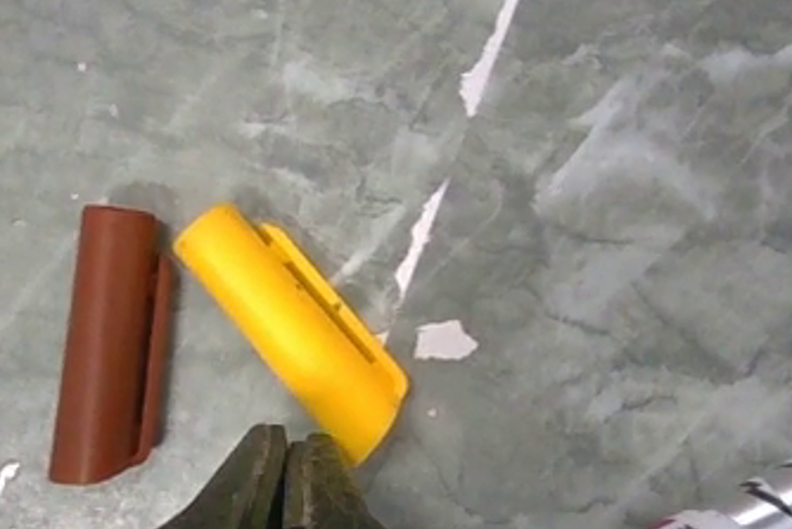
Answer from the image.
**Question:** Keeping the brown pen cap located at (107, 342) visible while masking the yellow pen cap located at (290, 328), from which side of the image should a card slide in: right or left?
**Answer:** right

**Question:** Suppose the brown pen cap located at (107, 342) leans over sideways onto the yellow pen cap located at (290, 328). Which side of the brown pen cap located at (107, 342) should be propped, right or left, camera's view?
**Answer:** right

